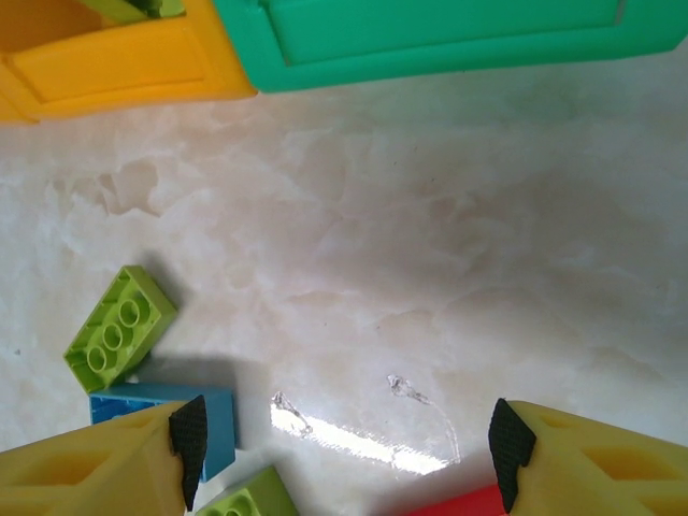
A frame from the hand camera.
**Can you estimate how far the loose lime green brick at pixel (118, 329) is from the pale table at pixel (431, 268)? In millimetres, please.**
about 146 millimetres

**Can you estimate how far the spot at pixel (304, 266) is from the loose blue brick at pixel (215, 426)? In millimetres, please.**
about 75 millimetres

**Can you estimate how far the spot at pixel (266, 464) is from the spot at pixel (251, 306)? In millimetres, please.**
about 68 millimetres

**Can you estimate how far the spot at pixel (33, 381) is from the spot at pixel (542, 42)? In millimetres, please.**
about 292 millimetres

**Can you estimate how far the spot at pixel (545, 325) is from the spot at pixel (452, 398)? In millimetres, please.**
about 41 millimetres

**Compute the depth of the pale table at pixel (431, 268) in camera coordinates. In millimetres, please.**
about 152 millimetres

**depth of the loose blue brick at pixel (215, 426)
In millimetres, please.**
about 172 millimetres

